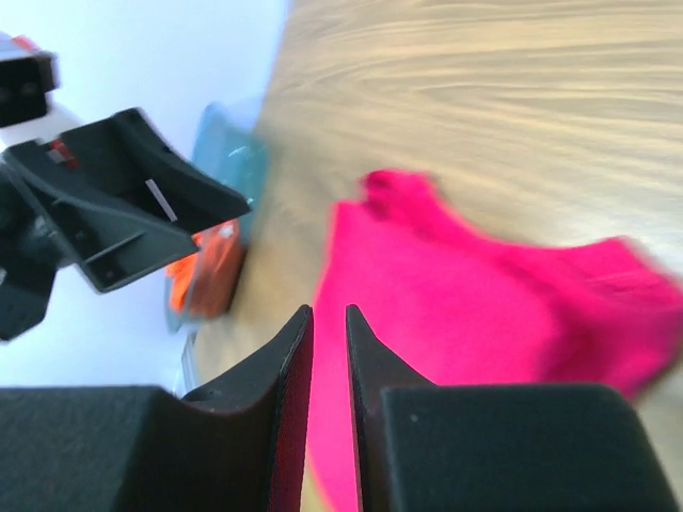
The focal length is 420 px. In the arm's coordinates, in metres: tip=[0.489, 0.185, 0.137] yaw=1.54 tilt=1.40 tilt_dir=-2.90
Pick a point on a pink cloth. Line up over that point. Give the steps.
Pink cloth: pixel (475, 308)
Where the gripper would land: (518, 340)
Error right in the picture: about -0.024 m
Error up in the picture: about 0.020 m
Picture right, in the arm's axes = (cos(yaw), sin(yaw)) = (cos(1.54), sin(1.54)) = (0.031, 1.000)
Picture up, in the arm's axes = (-sin(yaw), cos(yaw)) = (-1.000, 0.031)
Move = error right * picture right + error up * picture up = -0.024 * (0.031, 1.000) + 0.020 * (-1.000, 0.031) = (-0.021, -0.023) m
Target = tip + move = (0.489, 0.185) + (-0.021, -0.023) = (0.468, 0.162) m
Distance to move = sqrt((-0.021)^2 + (-0.023)^2) = 0.031 m
Lined up already (within 0.02 m)? 0.031 >= 0.02, so no
